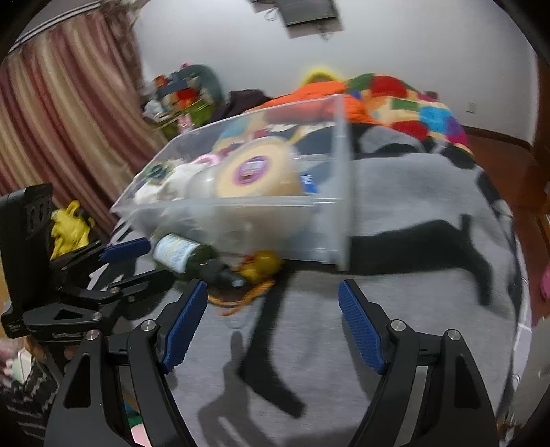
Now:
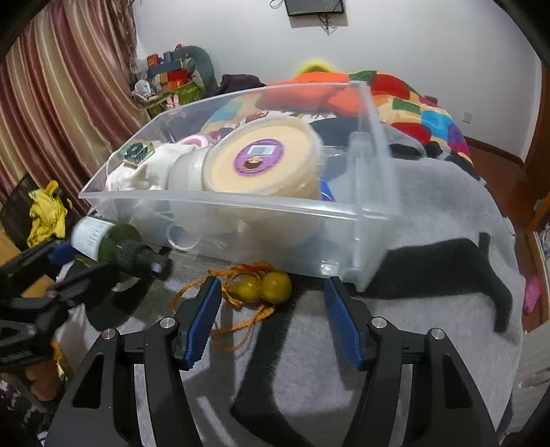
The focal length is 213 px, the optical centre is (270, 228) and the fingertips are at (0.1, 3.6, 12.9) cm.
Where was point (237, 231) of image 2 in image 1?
[244, 230]
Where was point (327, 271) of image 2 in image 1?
[317, 256]
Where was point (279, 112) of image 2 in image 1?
[282, 126]
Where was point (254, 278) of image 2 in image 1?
[257, 264]
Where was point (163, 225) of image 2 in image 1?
[186, 230]
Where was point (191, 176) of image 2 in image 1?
[204, 188]
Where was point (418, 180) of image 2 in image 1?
[397, 174]
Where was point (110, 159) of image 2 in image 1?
[135, 179]
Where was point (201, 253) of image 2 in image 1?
[219, 250]
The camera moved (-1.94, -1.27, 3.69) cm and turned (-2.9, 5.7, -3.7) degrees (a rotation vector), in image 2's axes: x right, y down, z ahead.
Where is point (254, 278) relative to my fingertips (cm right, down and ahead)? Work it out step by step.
Match in image 1: (257, 264)
Lens distortion: small
With the camera's turn undone = (257, 264) rotated by (2.9, -5.7, 3.7) degrees = (234, 252)
Disparity in y = 252 - 278 = -26 px
Pixels from centre = 252 - 228 = 24 px
Depth = (focal length · move down - pixels from centre · move ahead) / disparity = (213 · (-1.27) - 24 · 3.69) / (-26) = (-270.51 - 88.56) / (-26) = -359.07 / (-26) = 13.8 cm
Right of the camera = (x - centre x) · depth / focal length = (254 - 270) · 13.8 / 213 = -1.0 cm
Down from the camera = (y - centre y) · depth / focal length = (278 - 228) · 13.8 / 213 = 3.2 cm
From the fingertips = (right, down, depth) - fingertips = (-1.0, 3.2, 13.8) - (0.1, 3.6, 12.9) = (-1.1, -0.4, 0.9) cm
Between the fingers? maybe
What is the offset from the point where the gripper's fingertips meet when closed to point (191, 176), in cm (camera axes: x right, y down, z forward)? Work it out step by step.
Match in image 1: (204, 188)
Lens distortion: small
With the camera's turn undone = (204, 188) rotated by (2.9, -5.7, 3.7) degrees = (182, 170)
Disparity in x = 182 - 191 = -9 px, too small to triangulate
Estimated depth ≈ 12.3 cm
Right of the camera ≈ -4.9 cm
Down from the camera ≈ -3.2 cm
From the fingertips = (right, down, depth) - fingertips = (-4.9, -3.2, 12.3) - (0.1, 3.6, 12.9) = (-5.0, -6.8, -0.6) cm
Between the fingers? no
